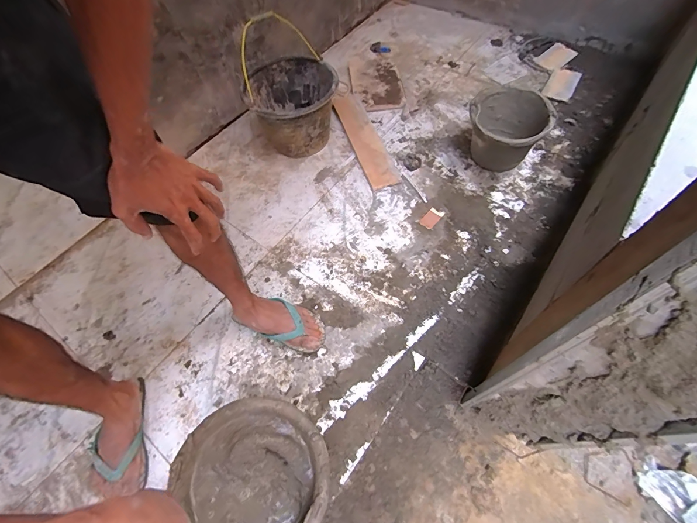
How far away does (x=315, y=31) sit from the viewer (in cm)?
128.0

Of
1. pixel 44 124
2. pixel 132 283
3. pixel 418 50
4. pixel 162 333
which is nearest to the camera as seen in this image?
pixel 44 124

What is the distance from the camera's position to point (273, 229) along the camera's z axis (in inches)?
38.26

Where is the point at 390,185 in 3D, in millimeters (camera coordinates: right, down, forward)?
(126, -226, 1006)

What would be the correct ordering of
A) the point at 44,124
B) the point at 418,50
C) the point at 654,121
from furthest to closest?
the point at 418,50
the point at 654,121
the point at 44,124

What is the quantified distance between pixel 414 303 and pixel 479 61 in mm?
1028

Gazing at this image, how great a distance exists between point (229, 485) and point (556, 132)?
1.27m

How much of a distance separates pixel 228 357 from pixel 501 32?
1544 millimetres

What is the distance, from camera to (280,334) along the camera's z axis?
772mm

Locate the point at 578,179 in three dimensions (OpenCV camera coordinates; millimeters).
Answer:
(668, -238, 983)

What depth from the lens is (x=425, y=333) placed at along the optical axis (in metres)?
0.79

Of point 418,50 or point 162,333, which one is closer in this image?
point 162,333

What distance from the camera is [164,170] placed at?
423 millimetres

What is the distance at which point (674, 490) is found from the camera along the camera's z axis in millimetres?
767

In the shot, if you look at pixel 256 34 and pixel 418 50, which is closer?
pixel 256 34

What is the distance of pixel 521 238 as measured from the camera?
0.89m

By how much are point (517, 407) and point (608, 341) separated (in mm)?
295

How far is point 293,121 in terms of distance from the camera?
3.138 ft

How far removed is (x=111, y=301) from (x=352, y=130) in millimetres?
861

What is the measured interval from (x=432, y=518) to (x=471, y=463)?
13.1 centimetres

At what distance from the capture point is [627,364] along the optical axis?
11.99 inches

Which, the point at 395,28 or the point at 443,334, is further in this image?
the point at 395,28

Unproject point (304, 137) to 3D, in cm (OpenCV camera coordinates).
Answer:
(-13.3, -37.1, 101.7)
